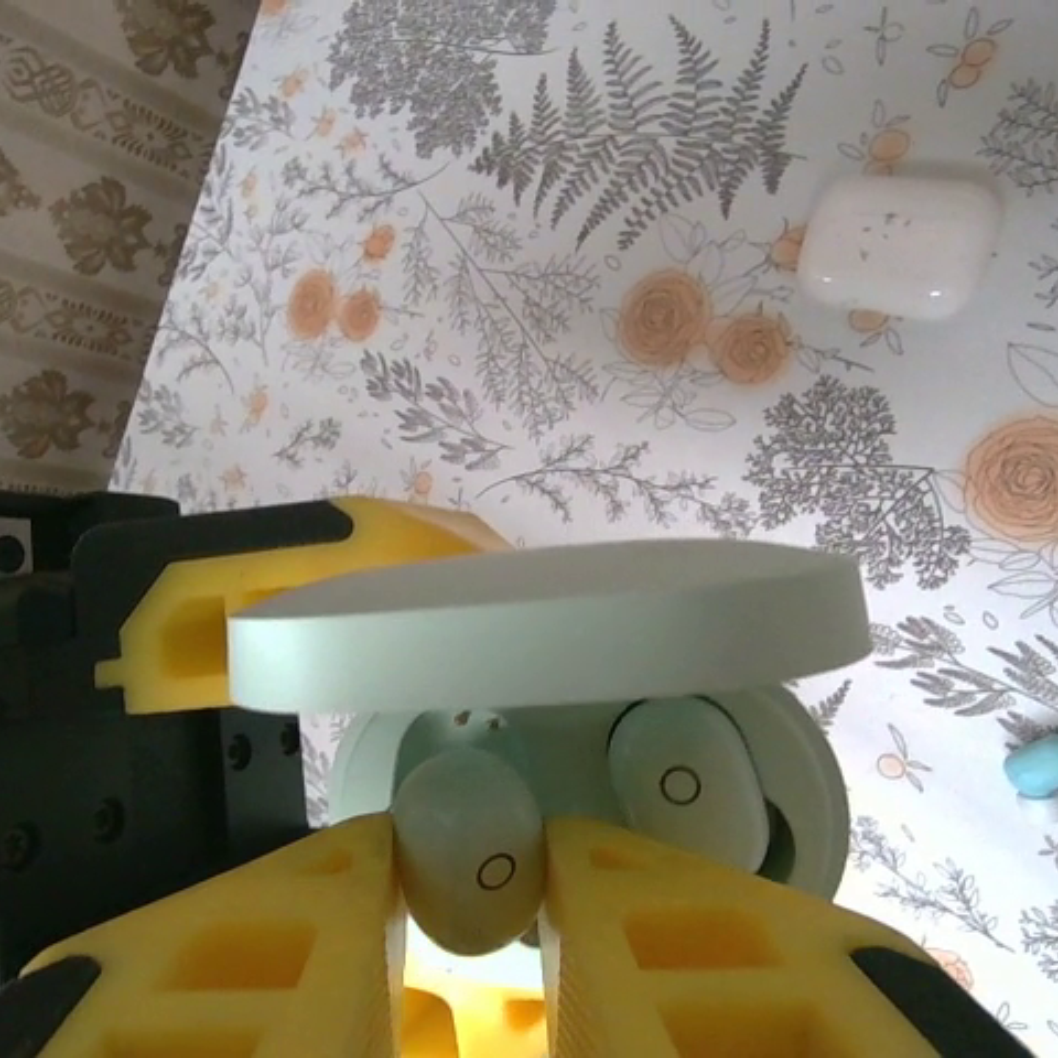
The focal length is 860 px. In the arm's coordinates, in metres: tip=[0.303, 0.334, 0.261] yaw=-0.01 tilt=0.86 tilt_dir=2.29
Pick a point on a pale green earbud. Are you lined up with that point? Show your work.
Pale green earbud: at (466, 849)
Spot straight below the gripper: (471, 856)
Error right in the image ≈ 0.008 m
Error up in the image ≈ 0.003 m
Image right, in the arm's axes = (cos(yaw), sin(yaw)) = (cos(-0.01), sin(-0.01)) = (1.000, -0.010)
Image up, in the arm's axes = (-sin(yaw), cos(yaw)) = (0.010, 1.000)
Move = error right × image right + error up × image up = 0.008 × (1.000, -0.010) + 0.003 × (0.010, 1.000) = (0.008, 0.003) m
Goal = tip + move = (0.303, 0.334) + (0.008, 0.003) = (0.311, 0.337) m
Length of the move = √(0.008² + 0.003²) = 0.009 m
Lined up (within 0.02 m)? 0.009 < 0.02, so yes
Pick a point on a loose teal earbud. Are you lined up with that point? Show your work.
Loose teal earbud: at (1045, 765)
Spot straight below the gripper: (471, 856)
Error right in the image ≈ 0.036 m
Error up in the image ≈ -0.013 m, ignoring height (the point only appears above the landing spot because of the viewpoint)
Image right, in the arm's axes = (cos(yaw), sin(yaw)) = (cos(-0.01), sin(-0.01)) = (1.000, -0.010)
Image up, in the arm's axes = (-sin(yaw), cos(yaw)) = (0.010, 1.000)
Move = error right × image right + error up × image up = 0.036 × (1.000, -0.010) + (-0.013) × (0.010, 1.000) = (0.036, -0.013) m
Goal = tip + move = (0.303, 0.334) + (0.036, -0.013) = (0.339, 0.321) m
Length of the move = √(0.036² + (-0.013)²) = 0.038 m
Lined up (within 0.02 m)? 0.038 ≥ 0.02, so no
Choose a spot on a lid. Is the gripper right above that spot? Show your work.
Lid: at (543, 629)
Spot straight below the gripper: (471, 856)
Error right in the image ≈ 0.026 m
Error up in the image ≈ 0.022 m
Image right, in the arm's axes = (cos(yaw), sin(yaw)) = (cos(-0.01), sin(-0.01)) = (1.000, -0.010)
Image up, in the arm's axes = (-sin(yaw), cos(yaw)) = (0.010, 1.000)
Move = error right × image right + error up × image up = 0.026 × (1.000, -0.010) + 0.022 × (0.010, 1.000) = (0.026, 0.022) m
Goal = tip + move = (0.303, 0.334) + (0.026, 0.022) = (0.329, 0.356) m
Length of the move = √(0.026² + 0.022²) = 0.034 m
Lined up (within 0.02 m)? 0.034 ≥ 0.02, so no
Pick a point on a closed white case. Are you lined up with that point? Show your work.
Closed white case: at (900, 239)
Spot straight below the gripper: (471, 856)
Error right in the image ≈ 0.015 m
Error up in the image ≈ 0.156 m
Image right, in the arm's axes = (cos(yaw), sin(yaw)) = (cos(-0.01), sin(-0.01)) = (1.000, -0.010)
Image up, in the arm's axes = (-sin(yaw), cos(yaw)) = (0.010, 1.000)
Move = error right × image right + error up × image up = 0.015 × (1.000, -0.010) + 0.156 × (0.010, 1.000) = (0.017, 0.156) m
Goal = tip + move = (0.303, 0.334) + (0.017, 0.156) = (0.320, 0.490) m
Length of the move = √(0.017² + 0.156²) = 0.157 m
Lined up (within 0.02 m)? 0.157 ≥ 0.02, so no
